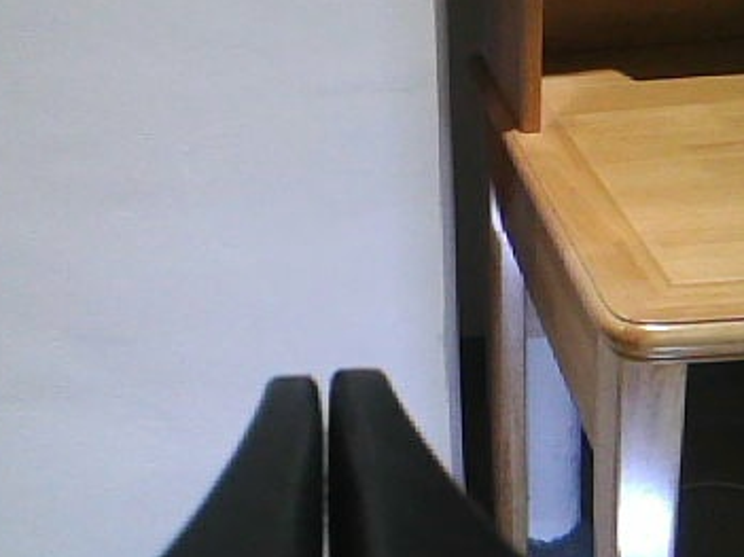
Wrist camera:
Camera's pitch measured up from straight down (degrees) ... 62
